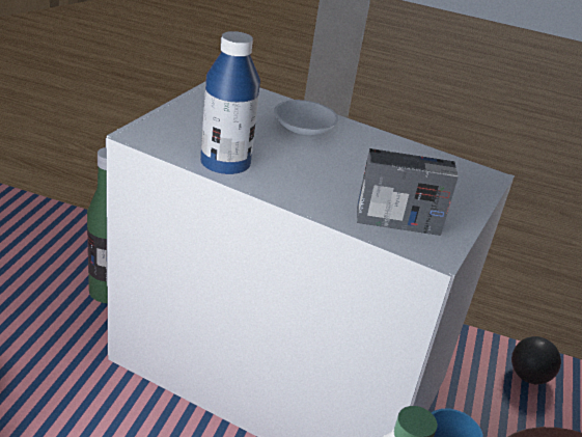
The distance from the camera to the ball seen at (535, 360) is 40 inches.
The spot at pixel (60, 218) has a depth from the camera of 49 inches.
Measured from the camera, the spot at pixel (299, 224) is 29 inches away.
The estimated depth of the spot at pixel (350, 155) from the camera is 34 inches.
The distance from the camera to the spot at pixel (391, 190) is 28 inches.
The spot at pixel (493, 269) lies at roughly 105 inches from the camera.
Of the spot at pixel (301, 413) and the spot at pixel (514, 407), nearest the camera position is the spot at pixel (301, 413).
